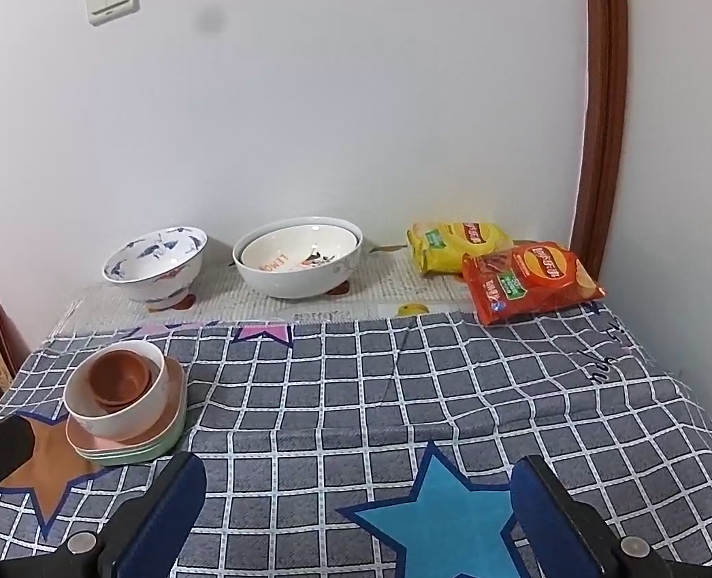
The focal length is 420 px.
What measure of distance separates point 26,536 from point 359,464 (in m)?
0.365

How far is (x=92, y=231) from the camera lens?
686 millimetres

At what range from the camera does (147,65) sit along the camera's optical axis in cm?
56.5

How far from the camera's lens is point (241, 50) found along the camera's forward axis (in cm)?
57.7

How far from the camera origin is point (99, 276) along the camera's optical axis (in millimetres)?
729

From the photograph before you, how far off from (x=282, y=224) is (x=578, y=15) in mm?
667

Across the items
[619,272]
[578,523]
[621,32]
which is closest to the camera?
[578,523]

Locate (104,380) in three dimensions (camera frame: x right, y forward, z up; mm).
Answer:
(-275, 390, -91)

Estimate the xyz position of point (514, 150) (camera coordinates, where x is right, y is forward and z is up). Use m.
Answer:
(0.281, 0.689, 0.255)

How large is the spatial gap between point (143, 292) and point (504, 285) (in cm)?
50.9

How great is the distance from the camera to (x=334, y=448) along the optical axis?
37.3 centimetres

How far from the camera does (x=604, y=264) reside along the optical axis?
0.726 metres

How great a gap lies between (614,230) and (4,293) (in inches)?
50.79

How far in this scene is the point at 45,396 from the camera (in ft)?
1.439

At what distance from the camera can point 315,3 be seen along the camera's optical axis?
0.549 m

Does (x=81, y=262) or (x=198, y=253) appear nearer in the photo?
(x=198, y=253)

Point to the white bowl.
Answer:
(121, 400)

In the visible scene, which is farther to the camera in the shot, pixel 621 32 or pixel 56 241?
pixel 56 241
